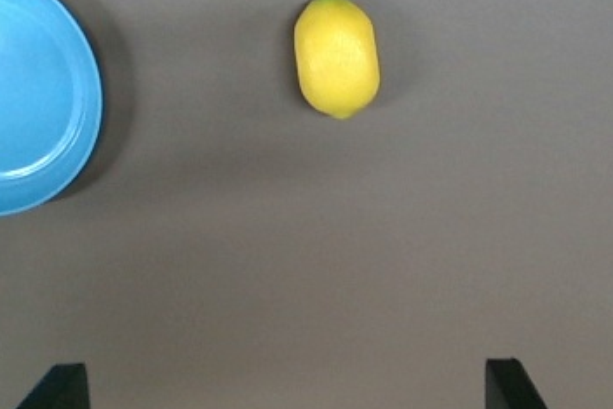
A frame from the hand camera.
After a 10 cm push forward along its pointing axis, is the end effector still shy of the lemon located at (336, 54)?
Yes.
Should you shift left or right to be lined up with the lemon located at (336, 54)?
Right.
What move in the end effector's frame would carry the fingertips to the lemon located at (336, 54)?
Right by 1.6 cm, up by 7.2 cm and forward by 30.6 cm.
